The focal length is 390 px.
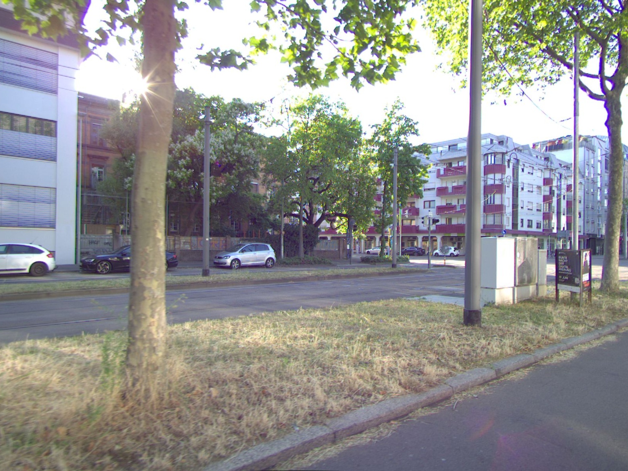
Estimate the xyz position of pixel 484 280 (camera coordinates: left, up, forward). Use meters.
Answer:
(-3.78, -0.96, 8.80)

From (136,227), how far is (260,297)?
7781 millimetres

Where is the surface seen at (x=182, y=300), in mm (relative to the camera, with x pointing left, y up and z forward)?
(3317, -1569, 9568)

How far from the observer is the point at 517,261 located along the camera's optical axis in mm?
9419

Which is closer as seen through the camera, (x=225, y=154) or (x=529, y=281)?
(x=529, y=281)

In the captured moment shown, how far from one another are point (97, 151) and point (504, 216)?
2167 inches

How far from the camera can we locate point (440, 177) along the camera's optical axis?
62.1 meters

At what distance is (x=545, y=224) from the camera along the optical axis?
67521mm

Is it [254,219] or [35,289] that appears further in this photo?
[254,219]

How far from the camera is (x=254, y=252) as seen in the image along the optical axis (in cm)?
2422

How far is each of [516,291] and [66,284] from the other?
11.9 m

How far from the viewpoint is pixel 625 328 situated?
6.90 m

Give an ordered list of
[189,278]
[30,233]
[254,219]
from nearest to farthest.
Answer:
[189,278] < [30,233] < [254,219]

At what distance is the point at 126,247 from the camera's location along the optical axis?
277 cm

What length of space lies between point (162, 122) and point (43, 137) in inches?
938

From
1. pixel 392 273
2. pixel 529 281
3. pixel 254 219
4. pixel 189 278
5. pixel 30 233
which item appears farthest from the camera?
pixel 254 219

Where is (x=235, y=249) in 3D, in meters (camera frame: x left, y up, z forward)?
(4.85, -0.83, 23.45)

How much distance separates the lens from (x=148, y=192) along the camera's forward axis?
2.81m

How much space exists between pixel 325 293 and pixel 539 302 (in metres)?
5.48

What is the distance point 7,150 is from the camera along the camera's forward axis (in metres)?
20.2

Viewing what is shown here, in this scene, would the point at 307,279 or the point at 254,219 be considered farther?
the point at 254,219

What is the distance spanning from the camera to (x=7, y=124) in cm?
2038

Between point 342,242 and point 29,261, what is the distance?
1240 inches
